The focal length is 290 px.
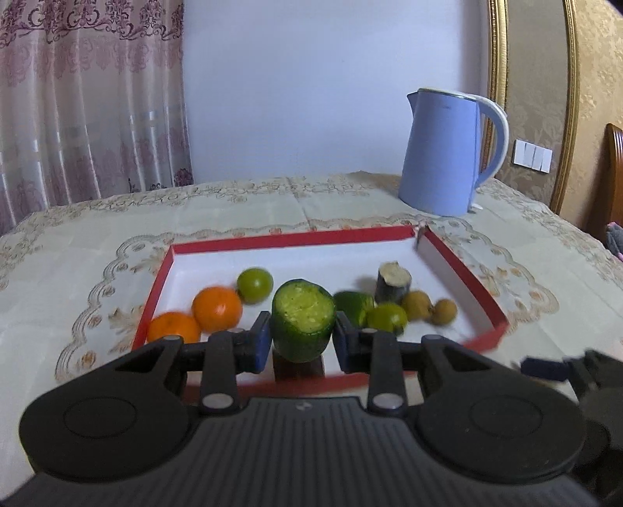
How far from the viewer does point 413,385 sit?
195 millimetres

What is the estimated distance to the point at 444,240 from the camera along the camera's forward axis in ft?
1.331

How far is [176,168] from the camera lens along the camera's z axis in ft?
4.034

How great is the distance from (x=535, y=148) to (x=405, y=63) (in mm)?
568

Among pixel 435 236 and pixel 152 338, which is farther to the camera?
pixel 435 236

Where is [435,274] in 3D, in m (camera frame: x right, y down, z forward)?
(0.158, 0.033, 0.324)

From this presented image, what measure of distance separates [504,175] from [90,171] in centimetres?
141.7

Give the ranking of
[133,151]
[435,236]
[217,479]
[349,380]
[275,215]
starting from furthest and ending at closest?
[133,151], [275,215], [435,236], [349,380], [217,479]

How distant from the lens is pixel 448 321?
0.801ft

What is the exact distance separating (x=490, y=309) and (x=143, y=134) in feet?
4.069

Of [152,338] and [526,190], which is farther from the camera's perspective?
[526,190]

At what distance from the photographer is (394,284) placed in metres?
0.265

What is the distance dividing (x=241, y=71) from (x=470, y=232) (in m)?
1.043

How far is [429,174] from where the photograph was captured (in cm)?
47.9

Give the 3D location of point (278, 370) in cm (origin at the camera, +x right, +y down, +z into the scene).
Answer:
(-1.6, 8.1, 18.0)

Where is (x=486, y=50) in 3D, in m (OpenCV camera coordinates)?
(0.630, -0.678, 0.675)

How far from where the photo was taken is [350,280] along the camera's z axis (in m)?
0.316

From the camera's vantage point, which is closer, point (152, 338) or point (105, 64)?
point (152, 338)

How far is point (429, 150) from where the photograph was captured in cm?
46.4

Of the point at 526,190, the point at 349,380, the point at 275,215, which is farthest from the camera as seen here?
the point at 526,190

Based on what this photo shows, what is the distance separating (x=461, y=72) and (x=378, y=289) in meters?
0.993

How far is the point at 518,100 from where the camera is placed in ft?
2.275

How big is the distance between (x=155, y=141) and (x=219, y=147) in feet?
0.939
